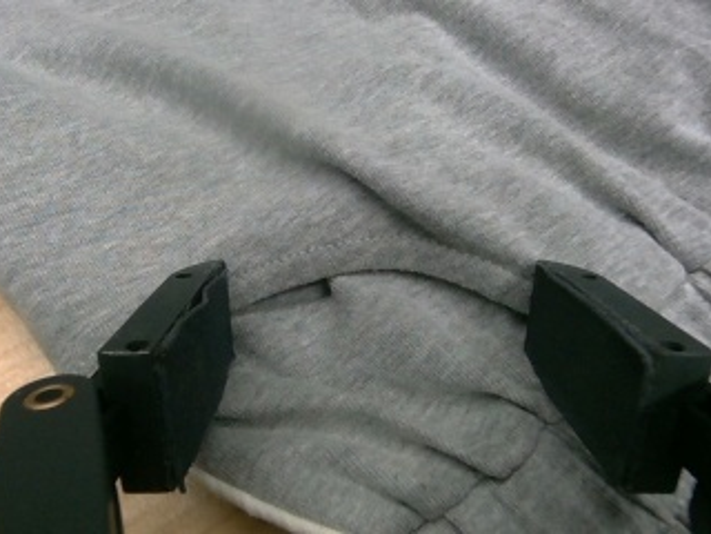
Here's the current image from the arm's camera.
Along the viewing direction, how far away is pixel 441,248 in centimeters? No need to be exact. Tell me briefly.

10 cm from the camera.

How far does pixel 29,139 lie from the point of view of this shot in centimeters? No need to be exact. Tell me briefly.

10 cm, roughly.

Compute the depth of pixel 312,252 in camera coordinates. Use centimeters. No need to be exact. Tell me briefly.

It's roughly 10 cm from the lens.

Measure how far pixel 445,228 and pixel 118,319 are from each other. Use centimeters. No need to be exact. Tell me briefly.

About 7 cm apart.

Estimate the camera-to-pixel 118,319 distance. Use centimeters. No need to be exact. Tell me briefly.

Depth: 9 cm.

